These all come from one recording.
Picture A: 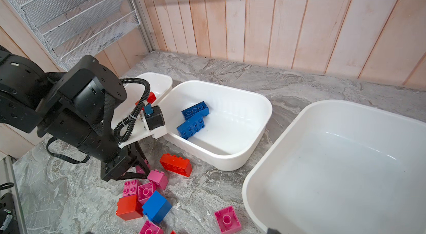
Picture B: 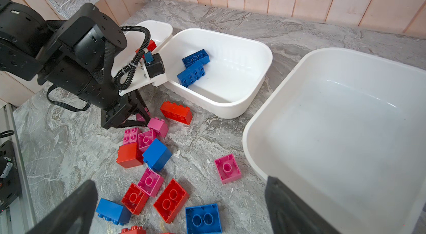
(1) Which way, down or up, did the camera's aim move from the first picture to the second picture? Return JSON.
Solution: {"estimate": "down"}
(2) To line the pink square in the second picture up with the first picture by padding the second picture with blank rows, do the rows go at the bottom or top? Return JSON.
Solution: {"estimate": "top"}
